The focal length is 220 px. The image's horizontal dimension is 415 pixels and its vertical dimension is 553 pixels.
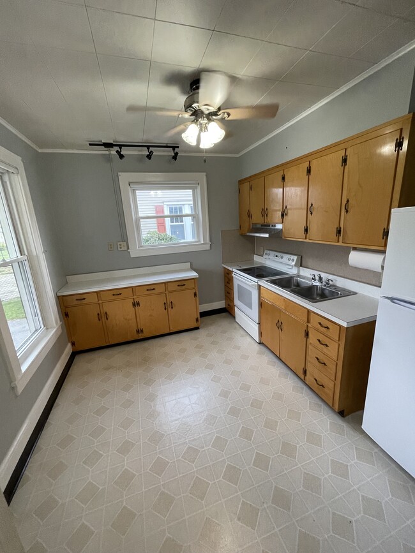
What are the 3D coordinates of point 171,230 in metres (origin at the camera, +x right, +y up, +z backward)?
(-0.56, 0.71, -3.42)

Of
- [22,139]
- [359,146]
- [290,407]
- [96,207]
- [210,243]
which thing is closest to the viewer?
[359,146]

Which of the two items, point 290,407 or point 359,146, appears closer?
point 359,146

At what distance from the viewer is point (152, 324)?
3066 mm

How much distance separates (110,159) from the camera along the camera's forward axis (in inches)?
115

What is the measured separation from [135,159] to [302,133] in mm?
2083

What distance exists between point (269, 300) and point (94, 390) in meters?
2.05

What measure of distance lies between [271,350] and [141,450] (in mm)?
1652

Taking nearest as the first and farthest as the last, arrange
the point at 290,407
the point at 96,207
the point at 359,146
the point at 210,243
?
the point at 359,146, the point at 290,407, the point at 96,207, the point at 210,243

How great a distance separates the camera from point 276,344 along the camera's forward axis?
244cm

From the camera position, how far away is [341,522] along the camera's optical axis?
1.17 metres

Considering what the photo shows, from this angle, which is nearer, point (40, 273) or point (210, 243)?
point (40, 273)

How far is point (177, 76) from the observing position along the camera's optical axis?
1474mm

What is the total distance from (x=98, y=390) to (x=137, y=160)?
2.84 meters

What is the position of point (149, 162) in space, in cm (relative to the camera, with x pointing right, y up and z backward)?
(-81, 158, -306)

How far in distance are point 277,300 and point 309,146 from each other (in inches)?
61.4

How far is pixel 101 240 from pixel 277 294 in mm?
2451

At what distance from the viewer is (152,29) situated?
1.10 m

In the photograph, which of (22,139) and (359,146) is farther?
(22,139)

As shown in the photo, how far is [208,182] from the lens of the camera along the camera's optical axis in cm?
339

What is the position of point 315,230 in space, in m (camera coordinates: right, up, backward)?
(1.02, 0.43, -2.08)

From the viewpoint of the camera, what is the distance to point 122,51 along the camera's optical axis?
1233 mm

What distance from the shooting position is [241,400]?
6.52 feet
